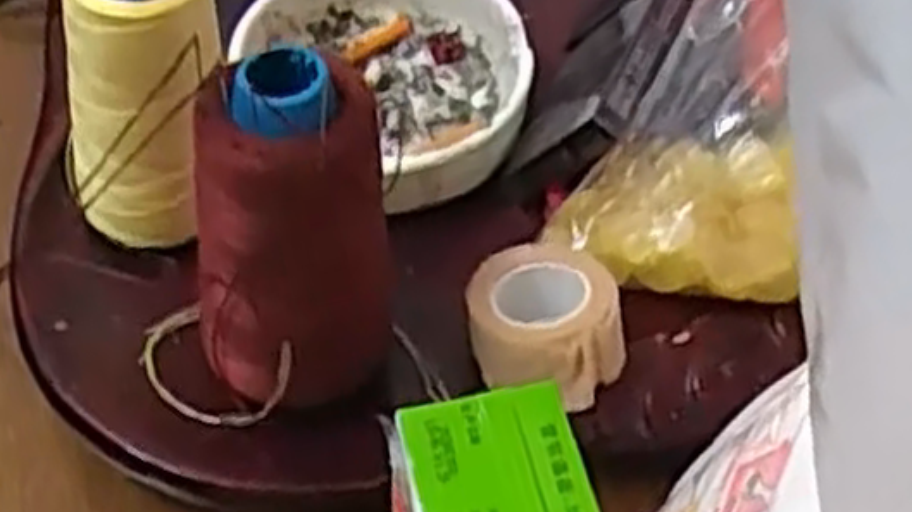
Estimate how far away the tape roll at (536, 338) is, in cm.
39.4
